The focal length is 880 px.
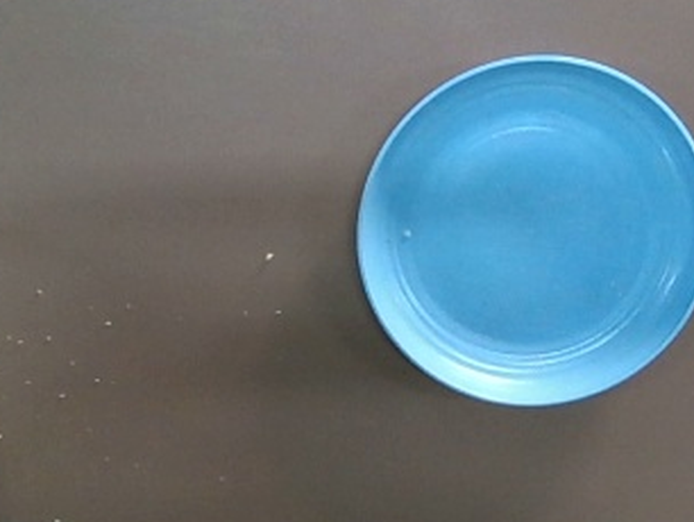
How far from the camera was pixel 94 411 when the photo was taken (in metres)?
0.534

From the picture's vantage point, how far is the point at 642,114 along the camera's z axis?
474 millimetres

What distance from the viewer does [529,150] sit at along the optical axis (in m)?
0.490

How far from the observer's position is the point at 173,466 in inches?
21.37

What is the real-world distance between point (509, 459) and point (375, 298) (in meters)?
0.140

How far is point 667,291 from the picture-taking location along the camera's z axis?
497 mm

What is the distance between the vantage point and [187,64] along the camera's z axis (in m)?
0.484

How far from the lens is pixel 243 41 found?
0.481m

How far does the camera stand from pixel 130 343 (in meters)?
0.524

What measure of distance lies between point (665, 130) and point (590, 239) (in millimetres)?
74

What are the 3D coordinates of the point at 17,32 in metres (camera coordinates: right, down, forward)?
(-0.180, -0.125, 0.480)

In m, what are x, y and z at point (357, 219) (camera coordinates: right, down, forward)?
(0.006, -0.024, 0.505)

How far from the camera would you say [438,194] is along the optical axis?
0.496 m

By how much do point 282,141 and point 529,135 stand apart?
139 millimetres

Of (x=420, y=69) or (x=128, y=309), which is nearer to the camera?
(x=420, y=69)

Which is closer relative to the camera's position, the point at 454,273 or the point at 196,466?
the point at 454,273

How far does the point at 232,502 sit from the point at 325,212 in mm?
191

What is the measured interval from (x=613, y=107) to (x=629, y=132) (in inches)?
0.69

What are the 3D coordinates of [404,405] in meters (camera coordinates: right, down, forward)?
(0.035, 0.087, 0.533)

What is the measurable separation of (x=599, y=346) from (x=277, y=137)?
222 mm

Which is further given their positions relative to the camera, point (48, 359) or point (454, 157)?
point (48, 359)
